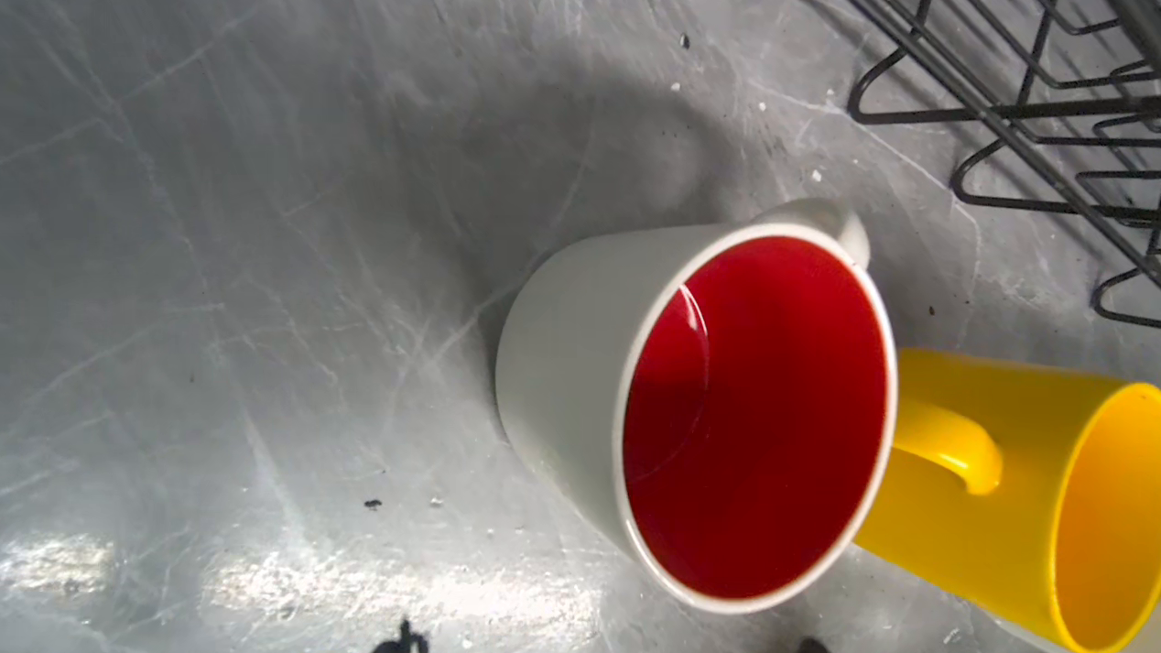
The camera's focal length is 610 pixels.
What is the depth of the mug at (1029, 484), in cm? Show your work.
Real size ≈ 7.4 cm
Opposite edges: (999, 615), (1057, 369)
Size in pixels = √((1057 - 999)² + (615 - 369)²) = 253 px
Depth = focal length · real size / size in pixels = 610 · 7.4 / 253 = 17.8 cm
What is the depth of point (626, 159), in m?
0.21
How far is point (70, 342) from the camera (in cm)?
14.3
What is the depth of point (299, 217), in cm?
16.3
